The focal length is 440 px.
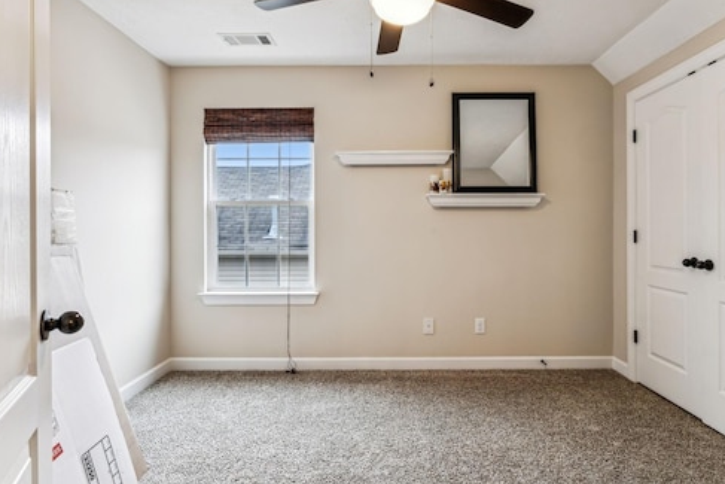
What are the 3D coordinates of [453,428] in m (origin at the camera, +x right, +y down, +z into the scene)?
(0.53, 1.07, 2.51)

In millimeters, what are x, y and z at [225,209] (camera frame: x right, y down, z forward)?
(-1114, -274, 3731)

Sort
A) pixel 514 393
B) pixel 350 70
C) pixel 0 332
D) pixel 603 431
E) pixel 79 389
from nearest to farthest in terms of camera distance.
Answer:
pixel 0 332
pixel 79 389
pixel 603 431
pixel 514 393
pixel 350 70

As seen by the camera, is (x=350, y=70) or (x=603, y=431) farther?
(x=350, y=70)

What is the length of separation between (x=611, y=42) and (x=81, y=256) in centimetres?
370

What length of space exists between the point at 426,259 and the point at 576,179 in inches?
54.3

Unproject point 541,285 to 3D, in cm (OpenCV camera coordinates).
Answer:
(146, 35, 346)

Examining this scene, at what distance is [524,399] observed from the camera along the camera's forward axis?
9.42ft

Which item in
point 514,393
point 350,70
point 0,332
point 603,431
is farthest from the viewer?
point 350,70

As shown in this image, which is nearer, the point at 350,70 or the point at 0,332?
the point at 0,332

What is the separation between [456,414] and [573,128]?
7.82 ft

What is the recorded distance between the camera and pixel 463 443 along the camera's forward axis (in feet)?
7.69

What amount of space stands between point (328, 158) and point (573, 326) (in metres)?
2.41

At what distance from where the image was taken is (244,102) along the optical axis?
3.63 metres

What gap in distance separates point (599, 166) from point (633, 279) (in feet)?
3.06

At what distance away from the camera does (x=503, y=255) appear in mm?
3474

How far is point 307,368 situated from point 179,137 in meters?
2.12

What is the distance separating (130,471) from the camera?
2.05 meters

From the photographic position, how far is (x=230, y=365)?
12.0 ft

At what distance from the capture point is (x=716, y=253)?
2346 mm

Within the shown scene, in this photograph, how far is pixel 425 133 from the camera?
11.5 ft

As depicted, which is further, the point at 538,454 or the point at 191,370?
the point at 191,370

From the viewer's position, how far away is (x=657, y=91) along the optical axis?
2814 millimetres
